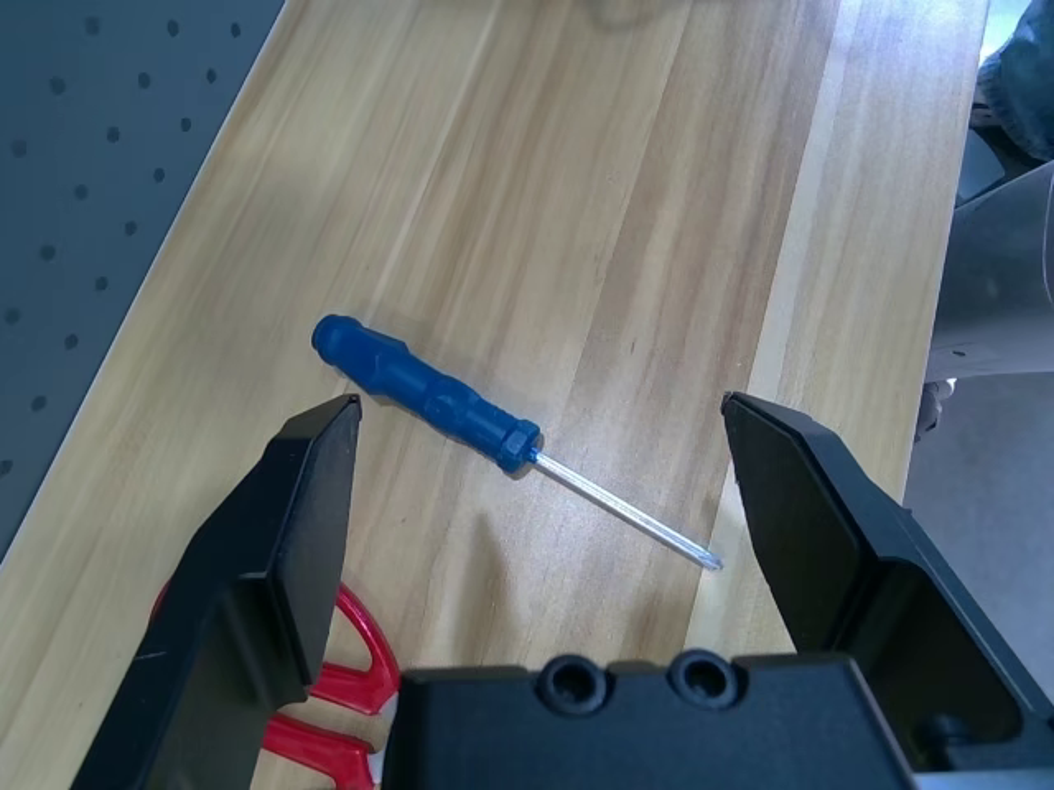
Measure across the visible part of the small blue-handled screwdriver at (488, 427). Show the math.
Physical size ≈ 15.6 cm
Opposite edges: (315, 327), (720, 562)
Apparent size = √((720 − 315)² + (562 − 327)²) = 468 px
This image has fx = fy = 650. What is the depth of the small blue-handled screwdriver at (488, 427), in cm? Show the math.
Distance from the camera = focal length × physical size ÷ apparent size = 650 × 15.6 ÷ 468 = 21.7 cm
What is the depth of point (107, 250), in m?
0.23
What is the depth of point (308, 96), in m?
0.27
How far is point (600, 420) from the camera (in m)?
0.23
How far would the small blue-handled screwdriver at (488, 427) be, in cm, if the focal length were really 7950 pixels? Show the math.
Distance from the camera = focal length × physical size ÷ apparent size = 7950 × 15.6 ÷ 468 = 265.0 cm
